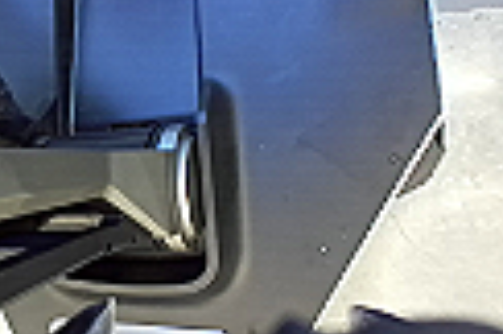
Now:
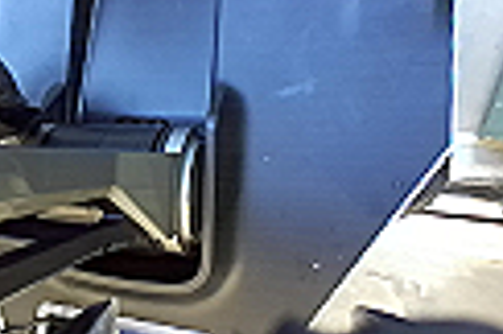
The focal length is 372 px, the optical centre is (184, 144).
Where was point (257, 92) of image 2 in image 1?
[244, 83]
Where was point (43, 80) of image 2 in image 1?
[32, 96]
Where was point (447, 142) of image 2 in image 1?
[438, 109]
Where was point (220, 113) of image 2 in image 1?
[209, 107]
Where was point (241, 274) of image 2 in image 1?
[249, 266]
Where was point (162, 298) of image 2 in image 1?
[173, 300]
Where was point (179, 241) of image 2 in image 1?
[183, 239]
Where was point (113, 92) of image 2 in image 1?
[103, 101]
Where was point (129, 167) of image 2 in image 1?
[123, 164]
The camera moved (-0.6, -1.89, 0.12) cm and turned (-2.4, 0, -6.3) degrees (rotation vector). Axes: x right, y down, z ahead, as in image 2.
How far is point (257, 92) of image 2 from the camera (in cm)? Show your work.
Match in image 1: (244, 83)
Lens distortion: small
Without the rotation = (244, 83) rotated by (2.4, 0, 6.3) degrees = (252, 74)
Parallax in y = 74 - 92 = -18 px
Pixels from centre = 74 - 144 = -70 px
Depth = (focal length * move down - pixels from centre * move ahead) / parallax = (372 * (-1.89) - (-70) * 0.12) / (-18) = (-703.08 - (-8.4)) / (-18) = -694.68 / (-18) = 38.6 cm
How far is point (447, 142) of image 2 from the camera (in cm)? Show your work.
Match in image 1: (438, 109)
Lens distortion: small
Without the rotation = (438, 109) rotated by (2.4, 0, 6.3) degrees = (442, 121)
Parallax in y = 121 - 142 = -21 px
Pixels from centre = 121 - 144 = -23 px
Depth = (focal length * move down - pixels from centre * move ahead) / parallax = (372 * (-1.89) - (-23) * 0.12) / (-21) = (-703.08 - (-2.76)) / (-21) = -700.32 / (-21) = 33.3 cm
